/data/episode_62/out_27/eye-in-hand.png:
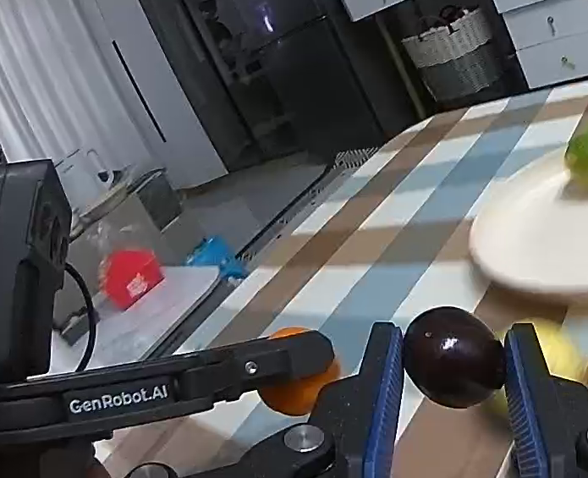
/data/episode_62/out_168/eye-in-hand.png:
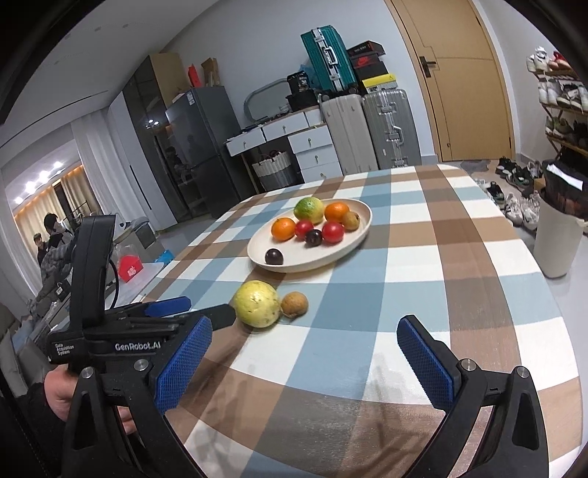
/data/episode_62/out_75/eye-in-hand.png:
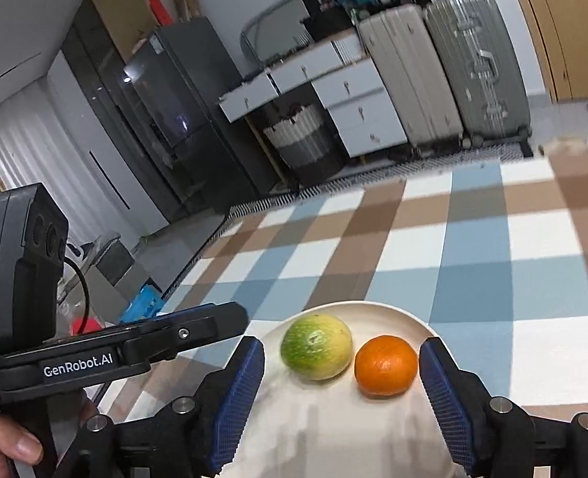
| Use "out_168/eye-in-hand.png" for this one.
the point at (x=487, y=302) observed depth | 163 mm |
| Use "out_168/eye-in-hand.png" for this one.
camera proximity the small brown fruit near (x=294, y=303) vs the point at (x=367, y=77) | the small brown fruit near (x=294, y=303) |
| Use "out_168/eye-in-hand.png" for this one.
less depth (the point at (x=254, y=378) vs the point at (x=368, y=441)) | the point at (x=368, y=441) |
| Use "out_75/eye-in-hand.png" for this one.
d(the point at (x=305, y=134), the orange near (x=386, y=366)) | 2041 mm |
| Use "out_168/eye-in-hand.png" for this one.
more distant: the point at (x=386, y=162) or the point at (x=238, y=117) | the point at (x=238, y=117) |
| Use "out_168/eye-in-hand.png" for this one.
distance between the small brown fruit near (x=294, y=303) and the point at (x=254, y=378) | 87 mm |
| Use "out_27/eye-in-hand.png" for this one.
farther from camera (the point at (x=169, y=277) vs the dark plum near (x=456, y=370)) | the point at (x=169, y=277) |
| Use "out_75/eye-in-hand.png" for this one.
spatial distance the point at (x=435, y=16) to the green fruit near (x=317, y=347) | 1815 mm |
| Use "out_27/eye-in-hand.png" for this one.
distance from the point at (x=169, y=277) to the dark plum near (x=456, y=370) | 1063 mm |
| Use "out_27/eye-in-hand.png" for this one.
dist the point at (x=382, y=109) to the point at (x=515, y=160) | 2116 mm |
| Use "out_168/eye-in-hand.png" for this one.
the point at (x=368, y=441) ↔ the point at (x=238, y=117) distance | 3019 mm |
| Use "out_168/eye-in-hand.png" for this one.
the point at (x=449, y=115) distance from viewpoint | 1800 mm |
